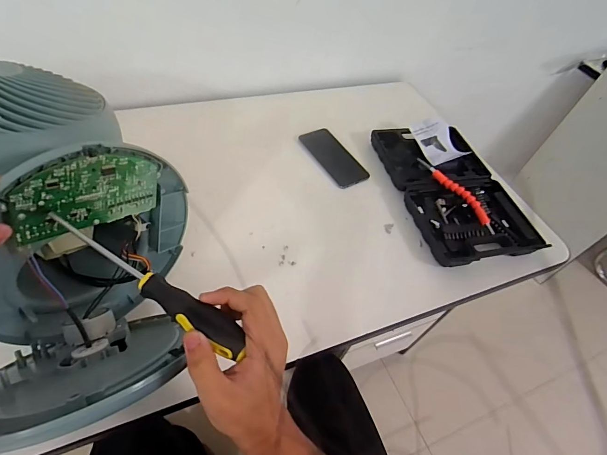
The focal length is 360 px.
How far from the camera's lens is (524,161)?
4.528 feet

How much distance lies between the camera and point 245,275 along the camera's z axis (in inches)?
21.73

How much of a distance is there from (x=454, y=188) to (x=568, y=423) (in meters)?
0.897

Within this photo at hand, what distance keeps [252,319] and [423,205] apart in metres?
0.476

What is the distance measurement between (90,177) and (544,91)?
135.4 centimetres

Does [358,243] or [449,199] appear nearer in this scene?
[358,243]

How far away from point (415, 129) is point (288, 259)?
407 mm

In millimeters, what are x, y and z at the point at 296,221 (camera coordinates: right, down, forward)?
(-13, -11, 625)

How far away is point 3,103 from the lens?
380 mm

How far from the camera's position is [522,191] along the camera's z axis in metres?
1.403

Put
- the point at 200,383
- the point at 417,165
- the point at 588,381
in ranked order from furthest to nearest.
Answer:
the point at 588,381
the point at 417,165
the point at 200,383

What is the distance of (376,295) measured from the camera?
559 mm

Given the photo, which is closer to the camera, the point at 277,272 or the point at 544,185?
the point at 277,272

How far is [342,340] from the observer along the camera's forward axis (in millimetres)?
513

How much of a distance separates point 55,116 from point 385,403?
3.916ft

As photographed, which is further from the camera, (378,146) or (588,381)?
(588,381)

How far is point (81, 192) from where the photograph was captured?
35.7 centimetres

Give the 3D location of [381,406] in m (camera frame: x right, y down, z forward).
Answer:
(0.259, 0.589, 1.197)

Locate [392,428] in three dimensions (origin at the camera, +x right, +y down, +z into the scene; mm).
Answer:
(285, 642, 1159)

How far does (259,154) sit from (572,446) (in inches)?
44.01

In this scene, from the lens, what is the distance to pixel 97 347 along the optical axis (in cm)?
35.9

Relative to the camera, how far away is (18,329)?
15.43 inches

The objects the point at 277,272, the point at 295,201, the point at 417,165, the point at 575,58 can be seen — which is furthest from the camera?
the point at 575,58
